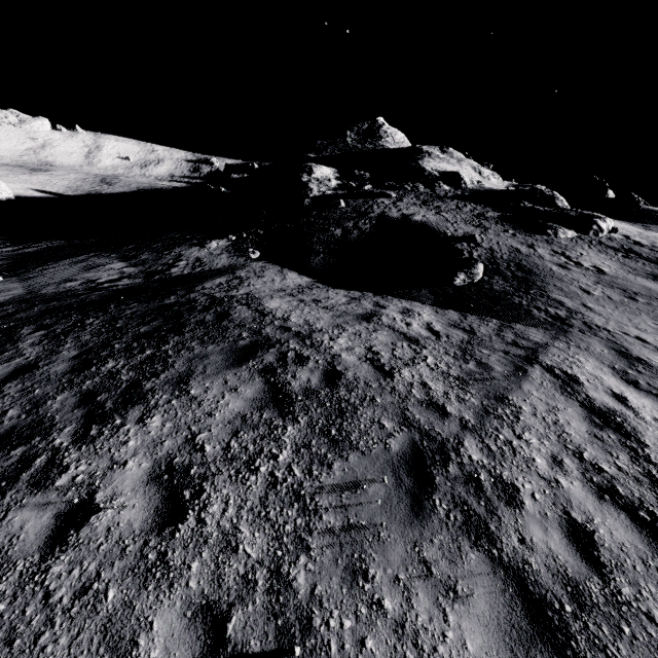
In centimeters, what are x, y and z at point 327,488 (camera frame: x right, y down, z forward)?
(-2, 206, 423)

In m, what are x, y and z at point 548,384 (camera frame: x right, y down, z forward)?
(4.47, 1.12, 6.70)

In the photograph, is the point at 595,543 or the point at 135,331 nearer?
the point at 595,543

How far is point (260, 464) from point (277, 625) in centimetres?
178

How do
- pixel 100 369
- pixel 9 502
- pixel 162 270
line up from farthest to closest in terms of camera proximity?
pixel 162 270, pixel 100 369, pixel 9 502

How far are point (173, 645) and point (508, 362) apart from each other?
24.3 feet

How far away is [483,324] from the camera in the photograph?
9.92m

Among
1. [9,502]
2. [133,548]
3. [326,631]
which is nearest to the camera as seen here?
[326,631]

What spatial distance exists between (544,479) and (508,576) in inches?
62.7

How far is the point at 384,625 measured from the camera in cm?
304

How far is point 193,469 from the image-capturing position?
4.33 meters

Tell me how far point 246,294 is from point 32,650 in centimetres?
935

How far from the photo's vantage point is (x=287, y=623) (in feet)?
9.90

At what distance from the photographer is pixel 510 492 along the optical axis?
14.1 feet

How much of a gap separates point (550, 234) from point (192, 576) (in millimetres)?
24735

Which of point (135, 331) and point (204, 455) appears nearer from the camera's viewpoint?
point (204, 455)

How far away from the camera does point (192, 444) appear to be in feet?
15.3

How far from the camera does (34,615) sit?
2.91m

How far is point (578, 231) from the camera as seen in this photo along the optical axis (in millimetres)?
21781

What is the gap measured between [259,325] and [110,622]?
606 centimetres

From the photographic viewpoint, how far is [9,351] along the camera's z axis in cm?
693

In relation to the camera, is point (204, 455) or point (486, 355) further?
point (486, 355)

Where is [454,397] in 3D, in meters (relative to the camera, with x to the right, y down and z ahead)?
(2.30, 1.25, 6.02)
